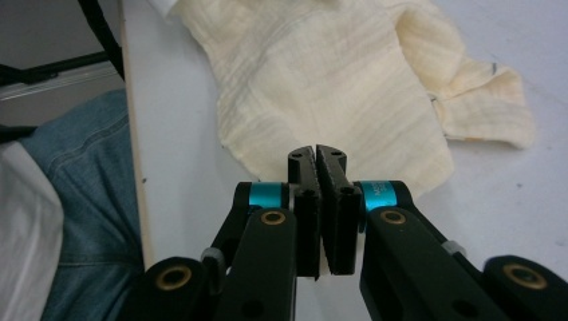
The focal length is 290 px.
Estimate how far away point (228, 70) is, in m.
0.21
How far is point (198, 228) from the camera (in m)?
0.16
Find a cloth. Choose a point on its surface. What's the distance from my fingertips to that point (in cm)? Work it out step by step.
Where the fingertips would meet: pixel (306, 177), depth: about 11.2 cm
Cloth: pixel (322, 74), depth: about 16.5 cm
Forward = object depth - fingertip depth = 16.5 - 11.2 = 5.3 cm
Right of the fingertips: about 1.3 cm
Down from the fingertips: about -5.5 cm
Total distance = sqrt(forward^2 + right^2 + down^2) = sqrt(5.3^2 + 1.3^2 + (-5.5)^2) = 7.7 cm
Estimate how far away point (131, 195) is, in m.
0.30
